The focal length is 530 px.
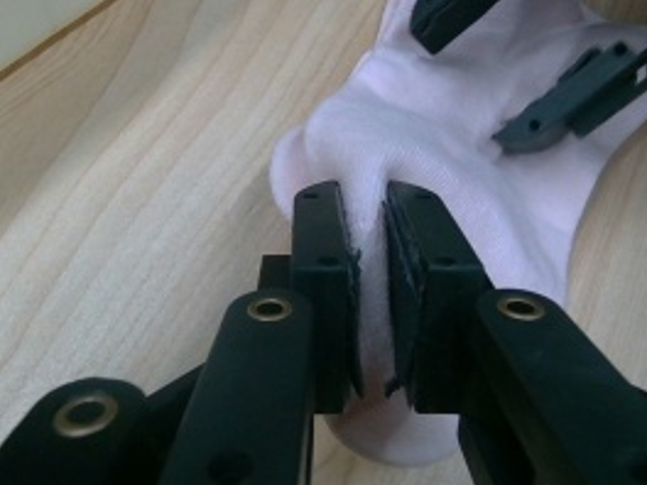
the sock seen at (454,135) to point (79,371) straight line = 12.3 centimetres.
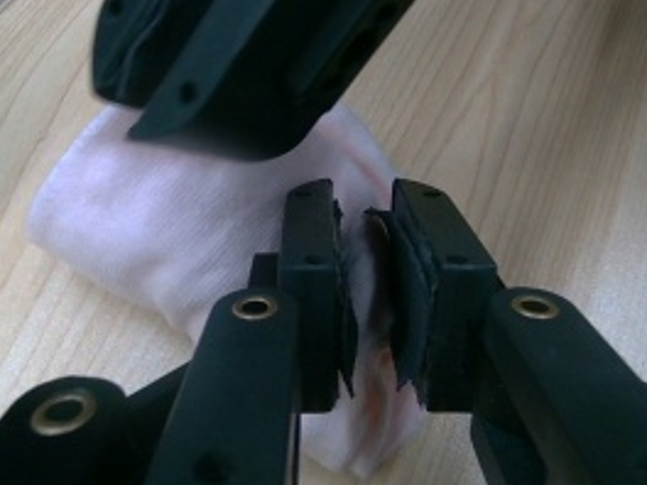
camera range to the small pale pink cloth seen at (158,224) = 10.0 centimetres.
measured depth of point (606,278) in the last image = 11.9 centimetres.
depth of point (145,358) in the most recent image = 12.1 centimetres.
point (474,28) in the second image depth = 15.7 centimetres.
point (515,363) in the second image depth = 6.2 centimetres.
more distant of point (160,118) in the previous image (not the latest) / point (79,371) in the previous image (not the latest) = Point (160,118) in the previous image (not the latest).
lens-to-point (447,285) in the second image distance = 7.3 centimetres.
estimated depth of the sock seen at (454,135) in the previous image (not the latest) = 16.3 centimetres.
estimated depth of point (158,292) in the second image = 9.8 centimetres.
